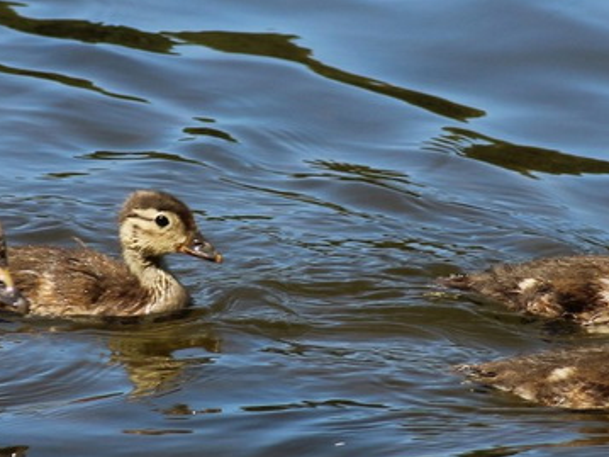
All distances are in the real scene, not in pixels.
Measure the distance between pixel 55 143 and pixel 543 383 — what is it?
4.31m

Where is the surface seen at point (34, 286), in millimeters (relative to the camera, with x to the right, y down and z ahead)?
(-1380, 295, 11405)

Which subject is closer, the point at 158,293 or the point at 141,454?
the point at 141,454

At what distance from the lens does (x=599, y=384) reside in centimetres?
1000

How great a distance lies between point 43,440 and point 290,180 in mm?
3847

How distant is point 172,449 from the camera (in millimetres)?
9349

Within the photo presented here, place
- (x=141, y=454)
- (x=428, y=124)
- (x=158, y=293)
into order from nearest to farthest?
(x=141, y=454), (x=158, y=293), (x=428, y=124)

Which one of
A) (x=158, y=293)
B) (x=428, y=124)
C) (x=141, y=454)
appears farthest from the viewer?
(x=428, y=124)

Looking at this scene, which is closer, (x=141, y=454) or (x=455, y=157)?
(x=141, y=454)

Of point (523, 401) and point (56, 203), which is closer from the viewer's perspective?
point (523, 401)

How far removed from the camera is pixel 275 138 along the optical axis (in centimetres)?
1360

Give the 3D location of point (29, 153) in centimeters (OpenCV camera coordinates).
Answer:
(-162, -44, 1318)

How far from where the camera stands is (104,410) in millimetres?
9927

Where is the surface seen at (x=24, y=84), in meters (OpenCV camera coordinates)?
(-1.77, -0.91, 14.11)

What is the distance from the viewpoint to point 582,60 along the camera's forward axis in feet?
49.1

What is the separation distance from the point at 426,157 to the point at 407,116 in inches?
27.1

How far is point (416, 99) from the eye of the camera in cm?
1426

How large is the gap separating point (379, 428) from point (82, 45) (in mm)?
5765

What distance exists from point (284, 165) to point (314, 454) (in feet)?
13.6

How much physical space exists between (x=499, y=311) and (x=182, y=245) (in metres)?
1.66

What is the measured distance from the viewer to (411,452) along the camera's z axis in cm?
938

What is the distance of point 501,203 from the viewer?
1285 cm

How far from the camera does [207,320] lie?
1154 centimetres
